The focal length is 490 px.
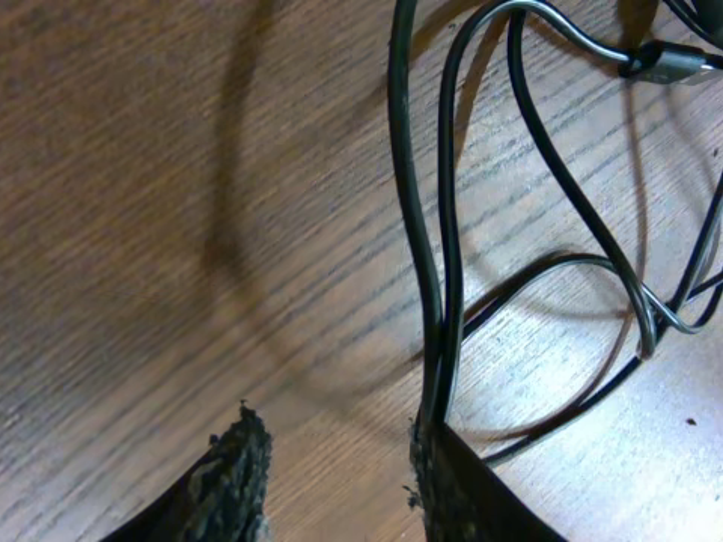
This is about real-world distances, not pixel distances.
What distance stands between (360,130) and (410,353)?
6.5 cm

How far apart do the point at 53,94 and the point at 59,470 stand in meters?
0.080

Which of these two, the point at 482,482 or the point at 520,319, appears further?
the point at 520,319

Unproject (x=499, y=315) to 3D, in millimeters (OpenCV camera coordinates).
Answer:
(43, 14, 155)

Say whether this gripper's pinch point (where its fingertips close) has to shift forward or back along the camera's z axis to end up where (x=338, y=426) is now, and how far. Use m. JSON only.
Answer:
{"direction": "forward", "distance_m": 0.043}

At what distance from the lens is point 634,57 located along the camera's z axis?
0.487 feet

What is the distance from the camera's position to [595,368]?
18.7 centimetres

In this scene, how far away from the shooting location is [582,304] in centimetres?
17.3

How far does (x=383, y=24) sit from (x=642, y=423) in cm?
19.9

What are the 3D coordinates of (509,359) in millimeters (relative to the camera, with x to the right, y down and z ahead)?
(49, 29, 163)

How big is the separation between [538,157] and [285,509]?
12.5 centimetres

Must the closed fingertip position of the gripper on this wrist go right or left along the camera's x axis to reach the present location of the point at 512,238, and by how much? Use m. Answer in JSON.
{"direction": "right", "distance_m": 0.048}

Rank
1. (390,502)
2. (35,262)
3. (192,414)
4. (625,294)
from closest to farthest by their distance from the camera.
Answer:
(35,262) → (192,414) → (390,502) → (625,294)

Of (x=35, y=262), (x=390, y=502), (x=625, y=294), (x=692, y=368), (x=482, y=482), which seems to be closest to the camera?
(x=482, y=482)

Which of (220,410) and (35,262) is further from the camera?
(220,410)

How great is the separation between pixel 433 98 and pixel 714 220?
5.53 inches

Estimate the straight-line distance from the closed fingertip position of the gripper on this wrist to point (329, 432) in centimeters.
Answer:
4.4

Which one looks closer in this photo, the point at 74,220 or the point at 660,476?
the point at 74,220

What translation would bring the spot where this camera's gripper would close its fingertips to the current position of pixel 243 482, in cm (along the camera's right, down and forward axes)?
(-1.5, -0.3, -2.4)

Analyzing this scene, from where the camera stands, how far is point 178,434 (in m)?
0.117

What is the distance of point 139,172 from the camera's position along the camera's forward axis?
0.319 feet

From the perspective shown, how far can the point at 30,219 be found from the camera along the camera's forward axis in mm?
91

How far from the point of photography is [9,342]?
95mm

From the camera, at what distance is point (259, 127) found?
106 millimetres

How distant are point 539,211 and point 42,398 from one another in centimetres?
13.9

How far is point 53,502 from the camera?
10.8 cm

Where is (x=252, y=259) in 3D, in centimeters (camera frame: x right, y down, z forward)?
(-2.5, -0.3, 11.3)
